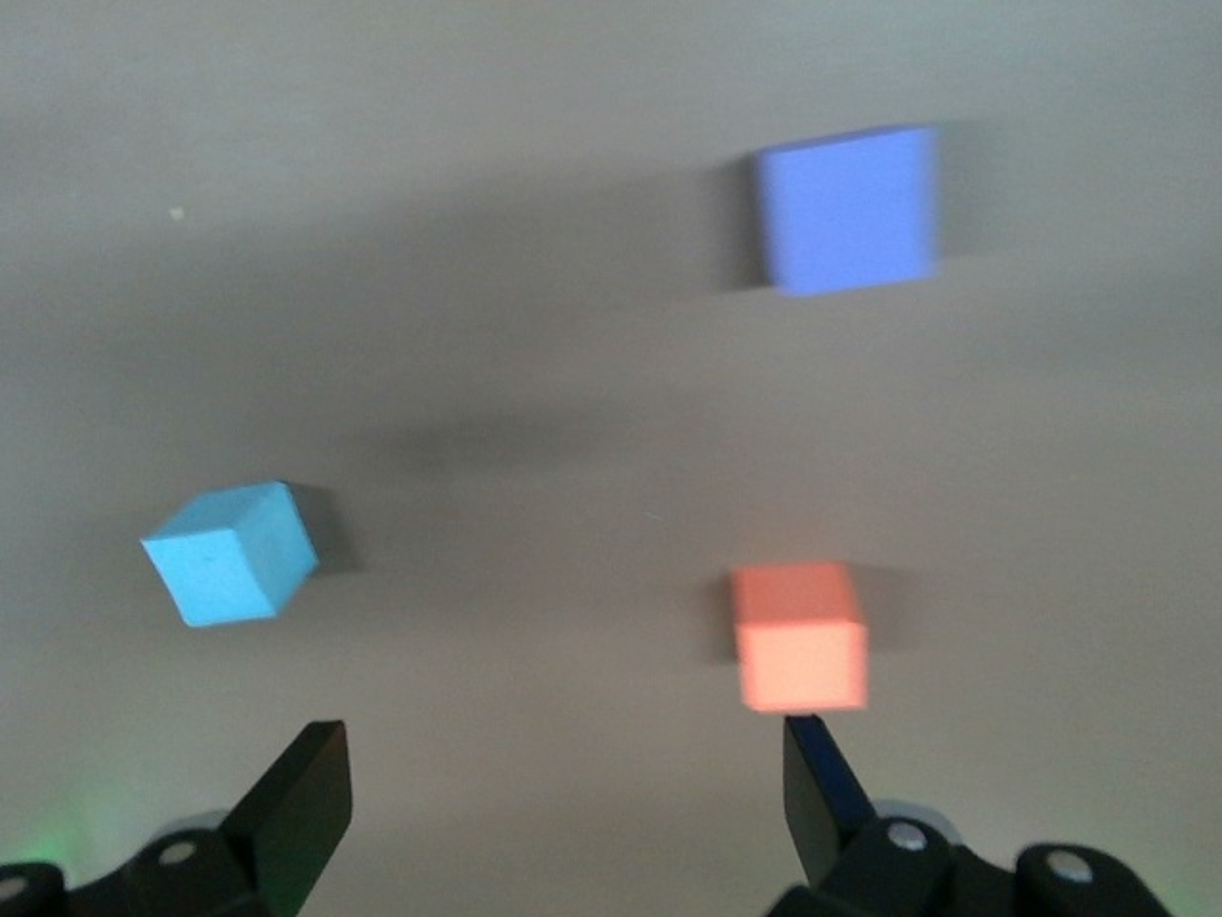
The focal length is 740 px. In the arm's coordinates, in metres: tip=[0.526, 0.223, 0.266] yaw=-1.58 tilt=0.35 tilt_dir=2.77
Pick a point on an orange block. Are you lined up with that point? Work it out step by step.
Orange block: at (799, 629)
Where the gripper would land: (652, 360)
Gap right in the picture ≈ 0.086 m
Gap up in the picture ≈ -0.134 m
Picture right, in the arm's axes = (cos(yaw), sin(yaw)) = (cos(-1.58), sin(-1.58)) = (-0.009, -1.000)
Picture up, in the arm's axes = (-sin(yaw), cos(yaw)) = (1.000, -0.009)
Move = gap right * picture right + gap up * picture up = 0.086 * (-0.009, -1.000) + (-0.134) * (1.000, -0.009) = (-0.135, -0.085) m
New position = tip + move = (0.526, 0.223) + (-0.135, -0.085) = (0.391, 0.138) m
Distance to move = sqrt((-0.135)^2 + (-0.085)^2) = 0.160 m
Lined up (within 0.02 m)? 0.160 >= 0.02, so no
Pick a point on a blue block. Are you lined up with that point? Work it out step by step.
Blue block: at (235, 554)
Where the gripper would land: (652, 360)
Gap right in the picture ≈ -0.231 m
Gap up in the picture ≈ -0.101 m
Picture right, in the arm's axes = (cos(yaw), sin(yaw)) = (cos(-1.58), sin(-1.58)) = (-0.009, -1.000)
Picture up, in the arm's axes = (-sin(yaw), cos(yaw)) = (1.000, -0.009)
Move = gap right * picture right + gap up * picture up = -0.231 * (-0.009, -1.000) + (-0.101) * (1.000, -0.009) = (-0.099, 0.232) m
New position = tip + move = (0.526, 0.223) + (-0.099, 0.232) = (0.427, 0.455) m
Distance to move = sqrt((-0.099)^2 + 0.232^2) = 0.252 m
Lined up (within 0.02 m)? 0.252 >= 0.02, so no
